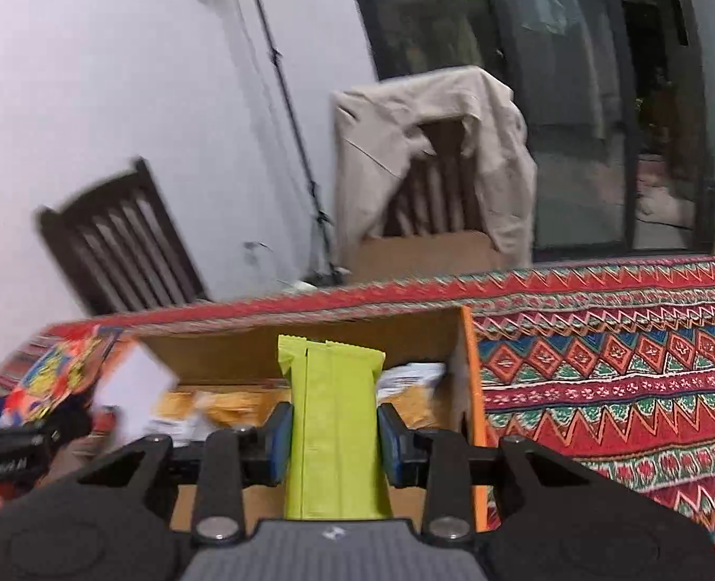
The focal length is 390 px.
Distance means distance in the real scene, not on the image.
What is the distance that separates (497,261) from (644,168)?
7.864 ft

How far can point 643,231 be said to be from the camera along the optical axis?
1.767 metres

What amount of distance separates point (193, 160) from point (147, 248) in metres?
0.430

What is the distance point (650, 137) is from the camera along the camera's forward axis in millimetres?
2433

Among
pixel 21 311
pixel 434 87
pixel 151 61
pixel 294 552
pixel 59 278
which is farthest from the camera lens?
pixel 151 61

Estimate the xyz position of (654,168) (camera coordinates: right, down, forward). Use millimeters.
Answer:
(2251, -960, 2244)

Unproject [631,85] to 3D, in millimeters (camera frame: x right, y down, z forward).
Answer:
(1236, -940, 1268)

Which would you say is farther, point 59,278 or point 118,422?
point 59,278

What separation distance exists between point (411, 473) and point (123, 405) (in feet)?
1.073

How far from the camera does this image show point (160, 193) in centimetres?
99.5

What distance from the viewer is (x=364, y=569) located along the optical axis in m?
0.044

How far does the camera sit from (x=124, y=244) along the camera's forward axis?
858mm

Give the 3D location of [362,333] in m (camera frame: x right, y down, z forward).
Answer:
(0.004, 0.033, 0.305)

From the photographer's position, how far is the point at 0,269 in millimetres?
540

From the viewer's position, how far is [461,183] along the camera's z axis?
39.48 inches

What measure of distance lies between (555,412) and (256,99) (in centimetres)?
170.7

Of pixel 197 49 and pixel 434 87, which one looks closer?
pixel 434 87

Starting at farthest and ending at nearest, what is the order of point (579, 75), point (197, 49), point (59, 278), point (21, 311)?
point (579, 75)
point (197, 49)
point (59, 278)
point (21, 311)

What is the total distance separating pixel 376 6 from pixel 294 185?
2.983 feet

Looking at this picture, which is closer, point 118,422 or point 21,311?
point 118,422

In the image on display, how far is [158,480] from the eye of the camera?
0.068 meters

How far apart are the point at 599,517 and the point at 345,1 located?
1.769 metres

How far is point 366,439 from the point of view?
0.391 feet
